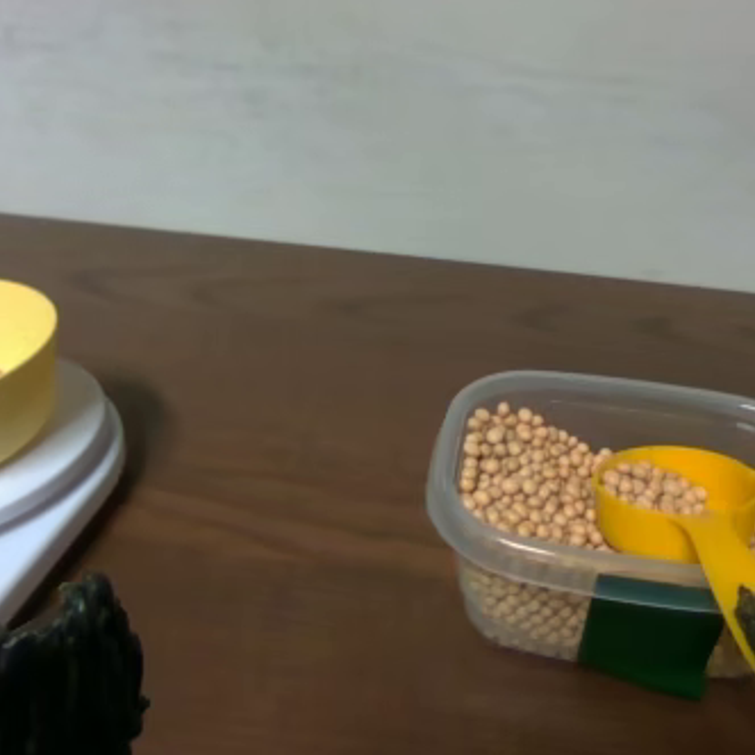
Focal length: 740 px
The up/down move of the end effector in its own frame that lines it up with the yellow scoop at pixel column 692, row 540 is 85 millimeters down.
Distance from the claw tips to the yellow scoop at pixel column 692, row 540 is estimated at 173 millimeters.
